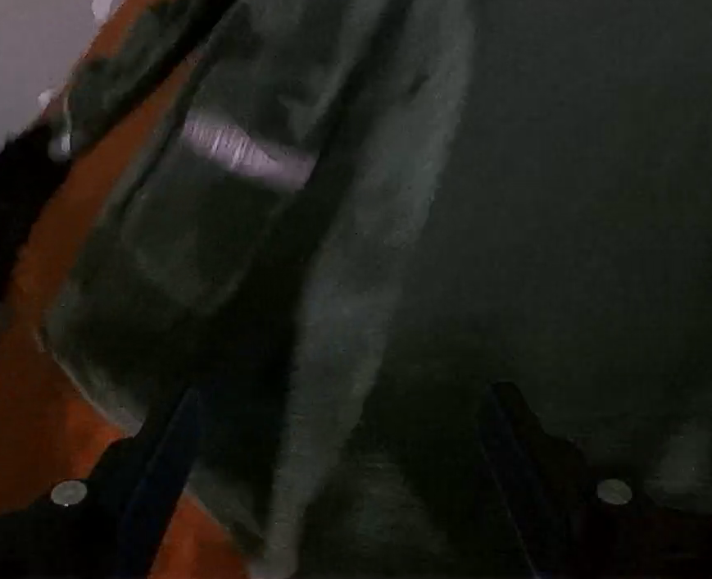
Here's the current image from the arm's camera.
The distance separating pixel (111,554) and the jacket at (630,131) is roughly 8in.
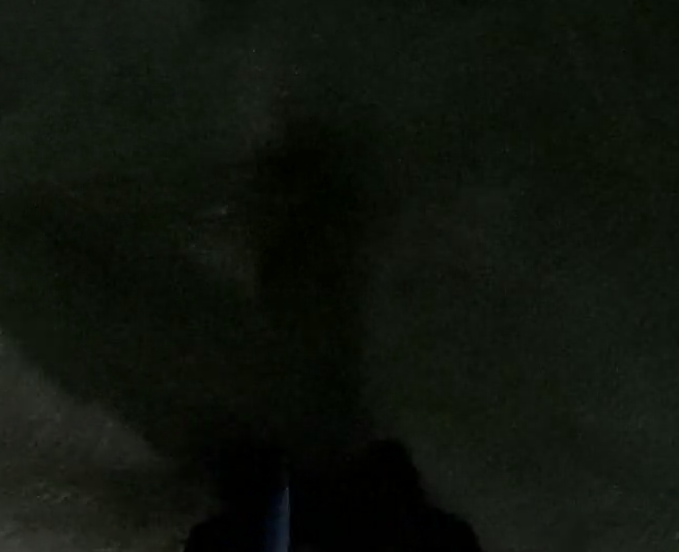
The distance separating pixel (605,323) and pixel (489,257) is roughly 1in.
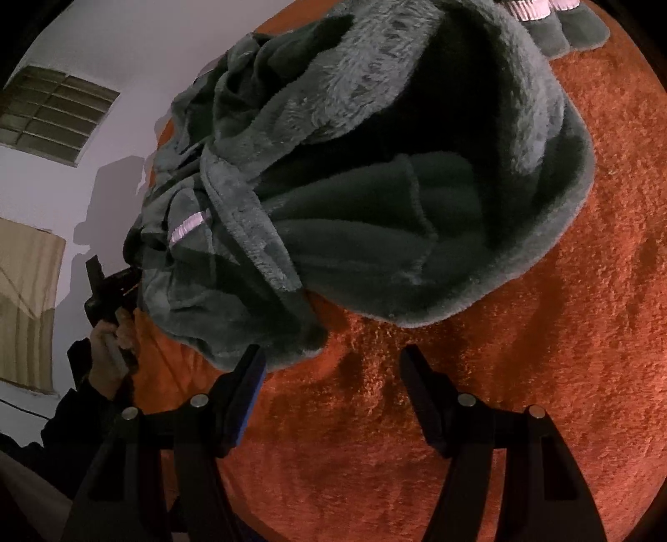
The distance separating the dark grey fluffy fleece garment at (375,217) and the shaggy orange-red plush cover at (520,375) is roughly 4in.
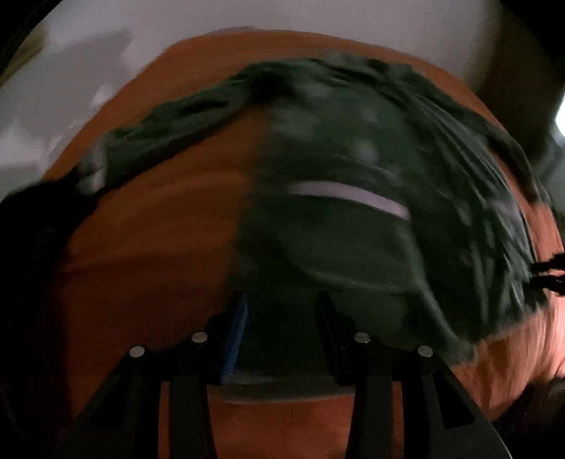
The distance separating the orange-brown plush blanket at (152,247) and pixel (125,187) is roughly 5in.
